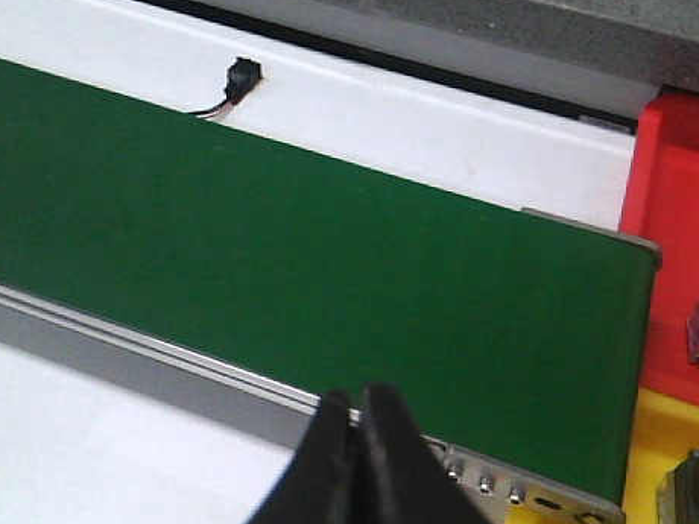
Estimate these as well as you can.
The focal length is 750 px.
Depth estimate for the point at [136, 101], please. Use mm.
469 millimeters
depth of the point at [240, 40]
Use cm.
62.1 centimeters
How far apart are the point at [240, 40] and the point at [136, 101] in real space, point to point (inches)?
7.0 inches
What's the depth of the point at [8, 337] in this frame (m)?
0.443 meters
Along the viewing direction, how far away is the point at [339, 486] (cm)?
8.7 centimeters
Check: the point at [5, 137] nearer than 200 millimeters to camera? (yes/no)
no
